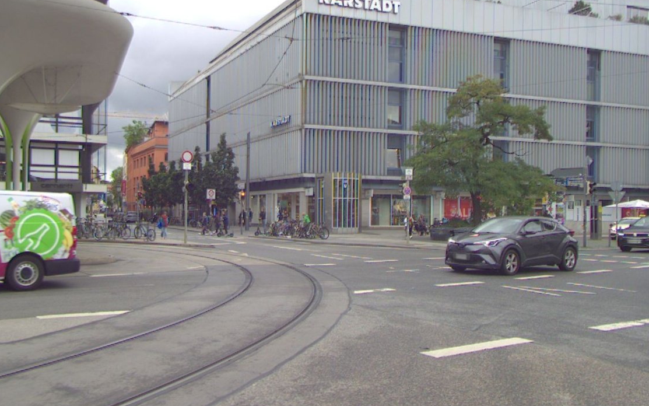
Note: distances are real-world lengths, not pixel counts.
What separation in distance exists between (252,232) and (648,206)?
141ft

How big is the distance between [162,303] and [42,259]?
11.2ft

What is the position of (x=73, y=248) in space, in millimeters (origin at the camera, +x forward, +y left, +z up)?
(10783, 4948, -863)

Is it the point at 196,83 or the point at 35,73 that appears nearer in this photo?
the point at 35,73

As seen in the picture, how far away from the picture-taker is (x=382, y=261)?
1803cm

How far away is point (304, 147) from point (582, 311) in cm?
4018

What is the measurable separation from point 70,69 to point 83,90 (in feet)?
11.5

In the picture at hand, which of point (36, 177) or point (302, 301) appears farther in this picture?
point (36, 177)

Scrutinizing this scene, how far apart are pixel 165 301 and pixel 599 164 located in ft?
204

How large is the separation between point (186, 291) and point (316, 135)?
39.9m

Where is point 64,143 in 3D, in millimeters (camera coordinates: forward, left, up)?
(41130, 19629, 4332)

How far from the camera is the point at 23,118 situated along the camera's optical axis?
2086 cm

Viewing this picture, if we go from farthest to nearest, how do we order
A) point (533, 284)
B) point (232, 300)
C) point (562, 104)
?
point (562, 104), point (533, 284), point (232, 300)

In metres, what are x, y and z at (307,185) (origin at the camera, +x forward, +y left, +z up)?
(49.58, 1.59, 1.46)

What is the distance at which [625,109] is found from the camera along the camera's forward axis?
64.4 meters

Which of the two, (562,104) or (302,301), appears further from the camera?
(562,104)

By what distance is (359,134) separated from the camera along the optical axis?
50.9m

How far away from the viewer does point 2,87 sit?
64.9 feet

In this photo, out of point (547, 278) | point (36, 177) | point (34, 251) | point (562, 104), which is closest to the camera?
point (34, 251)

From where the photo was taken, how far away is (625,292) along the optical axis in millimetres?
11536

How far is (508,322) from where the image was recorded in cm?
802

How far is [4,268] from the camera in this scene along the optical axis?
995 cm

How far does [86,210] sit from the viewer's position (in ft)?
36.3
